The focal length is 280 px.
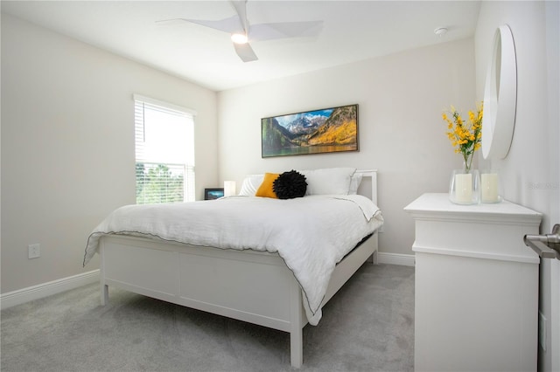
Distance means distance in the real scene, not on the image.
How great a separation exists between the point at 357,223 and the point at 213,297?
1.22 metres

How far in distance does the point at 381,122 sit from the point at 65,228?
3.42m

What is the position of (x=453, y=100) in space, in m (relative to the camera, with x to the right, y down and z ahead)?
(1.79, -0.88, 2.91)

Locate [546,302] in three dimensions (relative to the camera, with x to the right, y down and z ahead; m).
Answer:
(0.88, 0.38, 0.93)

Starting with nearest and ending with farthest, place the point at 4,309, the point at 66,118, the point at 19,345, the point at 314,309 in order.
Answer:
the point at 314,309 → the point at 19,345 → the point at 4,309 → the point at 66,118

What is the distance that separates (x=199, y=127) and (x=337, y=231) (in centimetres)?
299

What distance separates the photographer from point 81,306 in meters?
2.20

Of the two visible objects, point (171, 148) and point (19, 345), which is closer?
point (19, 345)

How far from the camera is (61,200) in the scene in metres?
2.61

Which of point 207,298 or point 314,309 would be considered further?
point 207,298

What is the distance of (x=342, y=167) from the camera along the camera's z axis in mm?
3461

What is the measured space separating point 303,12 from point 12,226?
298 cm

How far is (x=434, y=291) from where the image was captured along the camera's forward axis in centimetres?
112

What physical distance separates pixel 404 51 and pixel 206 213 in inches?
112

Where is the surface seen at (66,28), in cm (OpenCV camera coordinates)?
(-192, -142, 255)

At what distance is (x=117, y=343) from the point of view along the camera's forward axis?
1.67 metres

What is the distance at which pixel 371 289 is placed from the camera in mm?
2441

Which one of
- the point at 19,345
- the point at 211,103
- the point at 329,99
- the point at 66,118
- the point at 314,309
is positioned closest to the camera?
the point at 314,309

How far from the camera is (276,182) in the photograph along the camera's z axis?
295 centimetres

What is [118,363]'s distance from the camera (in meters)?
1.48

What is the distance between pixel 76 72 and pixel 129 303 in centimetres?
224

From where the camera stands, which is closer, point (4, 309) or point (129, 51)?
point (4, 309)

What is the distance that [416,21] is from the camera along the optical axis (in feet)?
8.40
